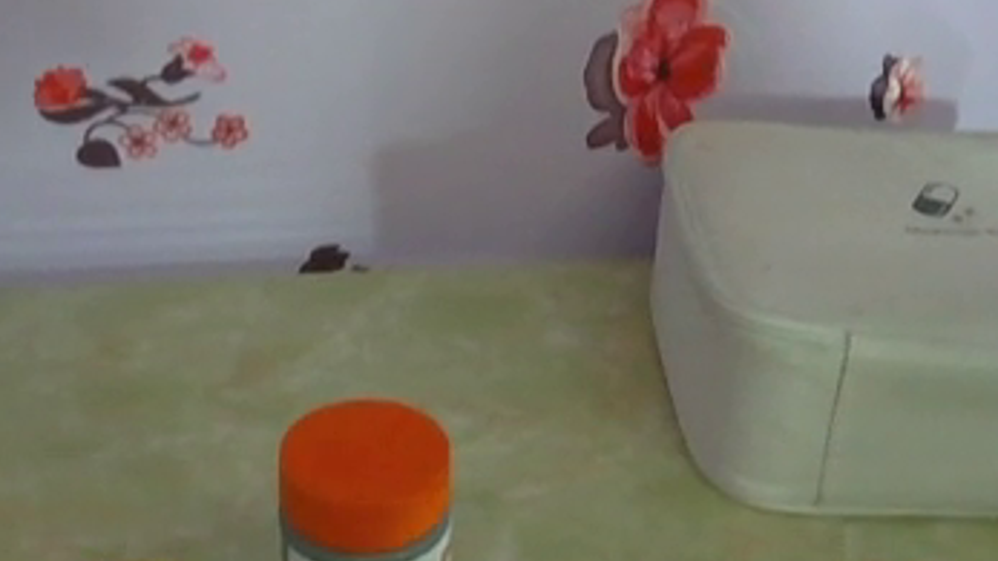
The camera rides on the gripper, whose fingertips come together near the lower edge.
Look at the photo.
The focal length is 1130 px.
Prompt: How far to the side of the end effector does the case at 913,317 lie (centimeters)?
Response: right by 16 cm

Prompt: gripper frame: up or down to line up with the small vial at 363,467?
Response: down

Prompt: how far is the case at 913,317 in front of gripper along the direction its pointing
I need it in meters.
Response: 0.31 m

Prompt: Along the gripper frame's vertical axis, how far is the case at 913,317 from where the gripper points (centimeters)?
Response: down by 19 cm

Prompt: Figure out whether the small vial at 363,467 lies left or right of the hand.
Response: left

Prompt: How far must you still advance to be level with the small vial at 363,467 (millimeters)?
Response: 181 mm

